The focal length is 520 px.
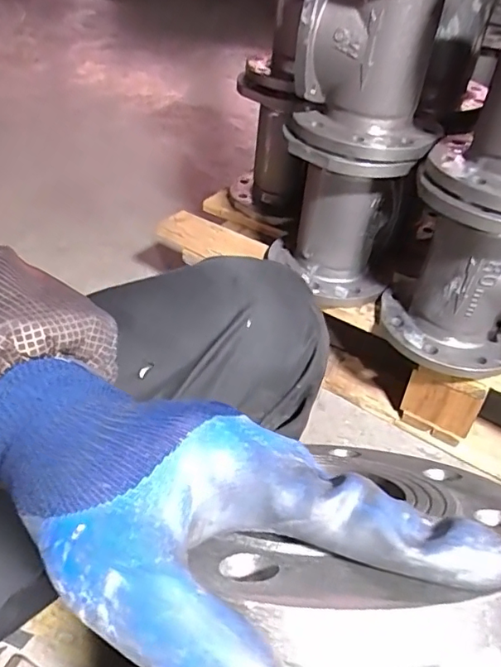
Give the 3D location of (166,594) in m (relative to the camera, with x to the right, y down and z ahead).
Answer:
(-0.023, 0.072, 0.149)

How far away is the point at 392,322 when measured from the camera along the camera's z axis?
720 mm

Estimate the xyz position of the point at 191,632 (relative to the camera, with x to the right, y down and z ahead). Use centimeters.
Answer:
(-1.6, 8.0, 14.4)

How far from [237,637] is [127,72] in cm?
223.5

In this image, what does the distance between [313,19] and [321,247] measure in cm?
30.1

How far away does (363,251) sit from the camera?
742 mm

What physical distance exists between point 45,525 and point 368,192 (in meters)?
0.621

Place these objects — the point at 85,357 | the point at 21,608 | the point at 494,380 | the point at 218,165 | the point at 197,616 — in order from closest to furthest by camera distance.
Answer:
1. the point at 197,616
2. the point at 85,357
3. the point at 21,608
4. the point at 494,380
5. the point at 218,165

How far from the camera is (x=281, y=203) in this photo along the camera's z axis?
92.3cm

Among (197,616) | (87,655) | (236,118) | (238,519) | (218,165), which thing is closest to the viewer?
(197,616)

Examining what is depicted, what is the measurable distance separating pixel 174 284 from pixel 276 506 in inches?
6.75

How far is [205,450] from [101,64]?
7.223 ft

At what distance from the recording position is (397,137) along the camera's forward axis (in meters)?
0.630

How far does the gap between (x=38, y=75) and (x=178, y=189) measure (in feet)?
3.626

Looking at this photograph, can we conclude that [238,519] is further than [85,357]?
No

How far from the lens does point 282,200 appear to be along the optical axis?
924 millimetres

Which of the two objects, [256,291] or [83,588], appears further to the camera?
[256,291]

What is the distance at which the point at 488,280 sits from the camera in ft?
2.022

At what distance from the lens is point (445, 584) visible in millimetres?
164

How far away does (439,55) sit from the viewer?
2.456 feet

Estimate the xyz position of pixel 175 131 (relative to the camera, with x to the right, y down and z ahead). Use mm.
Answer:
(-232, -630, 1594)

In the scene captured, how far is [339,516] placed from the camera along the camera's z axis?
0.567 ft

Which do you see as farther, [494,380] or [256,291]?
[494,380]
